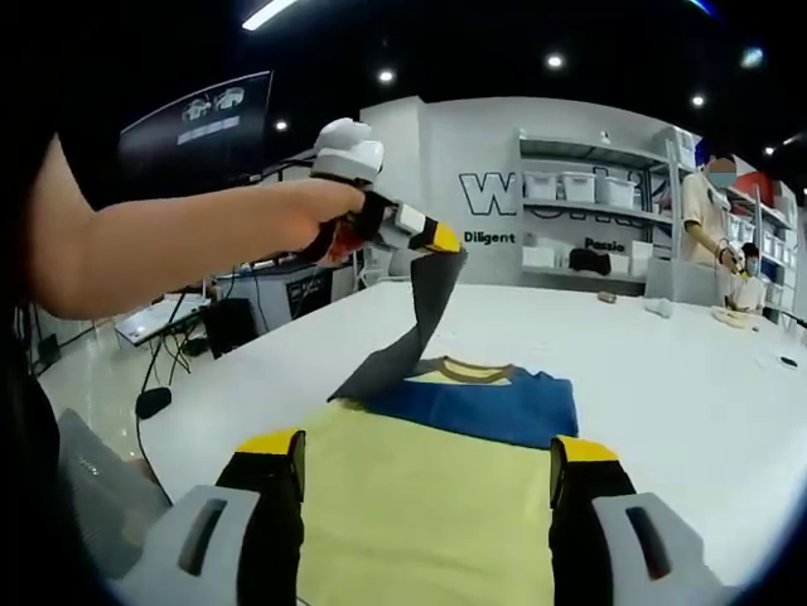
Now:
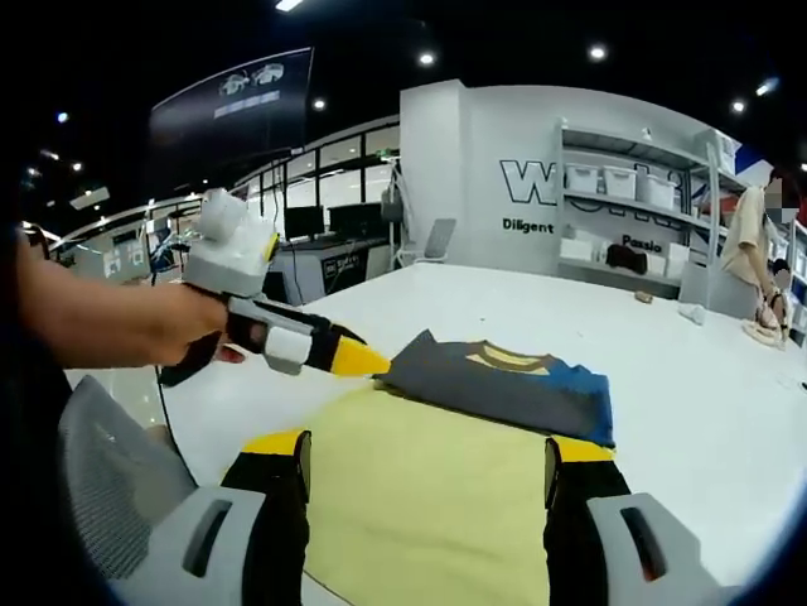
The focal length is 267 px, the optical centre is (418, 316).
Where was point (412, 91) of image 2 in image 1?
[372, 110]
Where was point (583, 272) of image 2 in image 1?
[546, 278]
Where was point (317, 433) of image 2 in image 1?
hidden
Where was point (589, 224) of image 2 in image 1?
[550, 230]
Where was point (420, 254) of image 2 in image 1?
[383, 273]
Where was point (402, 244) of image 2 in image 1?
[366, 264]
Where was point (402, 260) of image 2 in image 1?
[366, 280]
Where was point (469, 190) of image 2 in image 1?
[429, 205]
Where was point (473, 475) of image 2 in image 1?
[439, 488]
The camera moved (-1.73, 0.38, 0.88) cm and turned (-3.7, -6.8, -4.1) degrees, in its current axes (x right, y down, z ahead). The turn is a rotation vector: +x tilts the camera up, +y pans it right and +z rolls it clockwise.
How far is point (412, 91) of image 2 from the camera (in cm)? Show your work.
In image 1: (372, 110)
Lens distortion: too large to triangulate
Estimated depth: about 219.1 cm
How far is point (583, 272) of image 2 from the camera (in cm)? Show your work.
In image 1: (546, 278)
Lens distortion: too large to triangulate
Estimated depth: about 215.8 cm
